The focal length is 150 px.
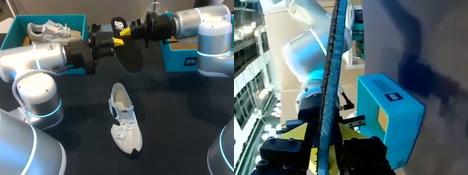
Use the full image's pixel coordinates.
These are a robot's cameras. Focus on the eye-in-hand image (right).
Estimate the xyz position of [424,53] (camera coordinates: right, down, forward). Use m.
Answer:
(0.236, -0.098, 0.419)

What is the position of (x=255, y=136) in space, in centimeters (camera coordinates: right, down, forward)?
(-386.6, 224.3, 509.3)

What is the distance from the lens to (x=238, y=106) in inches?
176.55

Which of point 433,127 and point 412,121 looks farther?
point 412,121

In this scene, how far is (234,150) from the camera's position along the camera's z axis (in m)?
3.639

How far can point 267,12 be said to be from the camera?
1.778m

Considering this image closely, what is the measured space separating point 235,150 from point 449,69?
229.45 inches

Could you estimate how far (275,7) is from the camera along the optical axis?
1.774 meters

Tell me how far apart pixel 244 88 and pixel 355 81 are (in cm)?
481.7

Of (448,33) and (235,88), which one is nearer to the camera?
(448,33)

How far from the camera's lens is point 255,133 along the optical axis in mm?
5220

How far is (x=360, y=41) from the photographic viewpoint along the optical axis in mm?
1833

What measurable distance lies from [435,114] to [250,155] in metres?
6.100

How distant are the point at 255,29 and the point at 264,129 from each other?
184.89 inches

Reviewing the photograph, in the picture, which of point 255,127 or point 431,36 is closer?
point 431,36

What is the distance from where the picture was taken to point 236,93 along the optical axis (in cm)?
405.6

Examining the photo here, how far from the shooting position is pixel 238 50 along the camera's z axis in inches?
177.21
